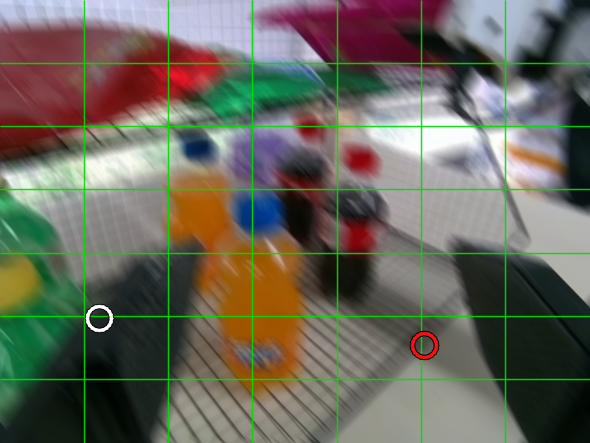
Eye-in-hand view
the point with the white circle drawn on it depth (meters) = 0.061
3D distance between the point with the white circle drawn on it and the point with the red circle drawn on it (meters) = 0.331
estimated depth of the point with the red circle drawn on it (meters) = 0.337
